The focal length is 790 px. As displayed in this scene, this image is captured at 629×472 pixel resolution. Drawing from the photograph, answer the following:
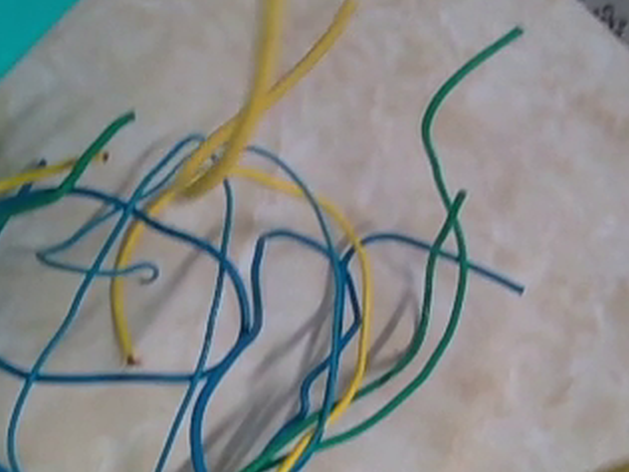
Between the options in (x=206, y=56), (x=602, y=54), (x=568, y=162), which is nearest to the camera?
(x=206, y=56)

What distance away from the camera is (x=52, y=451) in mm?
231

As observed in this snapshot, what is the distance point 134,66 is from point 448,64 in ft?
0.54

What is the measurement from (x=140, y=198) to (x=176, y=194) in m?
0.01

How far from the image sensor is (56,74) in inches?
11.35

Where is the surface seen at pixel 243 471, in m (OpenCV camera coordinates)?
(-0.022, 0.073, 0.240)

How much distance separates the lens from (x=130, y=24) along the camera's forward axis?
0.32 metres

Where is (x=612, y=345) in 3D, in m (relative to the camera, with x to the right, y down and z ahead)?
(0.136, 0.050, 0.364)

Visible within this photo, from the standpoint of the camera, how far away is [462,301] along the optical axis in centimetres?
31.2

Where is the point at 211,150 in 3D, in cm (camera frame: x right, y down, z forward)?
(-4.0, -3.3, 30.2)

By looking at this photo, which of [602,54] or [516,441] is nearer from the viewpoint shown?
[516,441]

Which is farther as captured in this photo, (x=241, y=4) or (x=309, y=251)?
(x=241, y=4)

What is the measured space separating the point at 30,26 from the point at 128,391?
0.13m

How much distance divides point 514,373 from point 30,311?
0.20 metres

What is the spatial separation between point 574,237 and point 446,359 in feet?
0.36

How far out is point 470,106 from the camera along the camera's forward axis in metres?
0.39

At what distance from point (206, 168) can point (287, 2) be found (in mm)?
106

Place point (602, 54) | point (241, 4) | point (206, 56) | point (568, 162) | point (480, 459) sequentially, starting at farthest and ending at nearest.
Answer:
1. point (602, 54)
2. point (568, 162)
3. point (241, 4)
4. point (206, 56)
5. point (480, 459)

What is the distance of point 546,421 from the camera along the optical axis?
1.070 feet

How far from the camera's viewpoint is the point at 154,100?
0.998 feet

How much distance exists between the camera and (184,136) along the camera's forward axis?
30.4cm

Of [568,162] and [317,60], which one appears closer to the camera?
[317,60]

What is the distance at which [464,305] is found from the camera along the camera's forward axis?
1.093 feet
